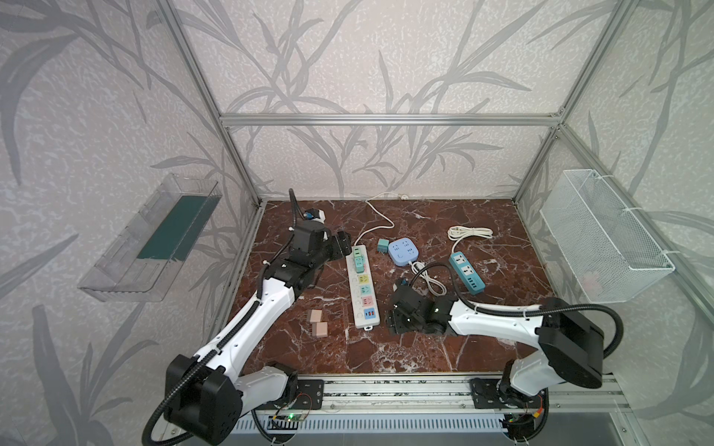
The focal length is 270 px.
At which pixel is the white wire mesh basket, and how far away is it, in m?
(600, 255), 0.808 m
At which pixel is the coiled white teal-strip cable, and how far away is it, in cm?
(454, 232), 110.1 cm
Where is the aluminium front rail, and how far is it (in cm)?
(399, 394), 77.1 cm
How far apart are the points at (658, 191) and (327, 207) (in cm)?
106.5
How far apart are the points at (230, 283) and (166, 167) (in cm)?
47.3
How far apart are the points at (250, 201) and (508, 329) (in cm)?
114.4
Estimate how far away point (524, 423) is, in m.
0.728
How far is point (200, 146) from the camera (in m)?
0.906
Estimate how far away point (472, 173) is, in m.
1.197
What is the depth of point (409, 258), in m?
1.022
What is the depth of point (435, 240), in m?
1.110
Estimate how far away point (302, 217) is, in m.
0.701
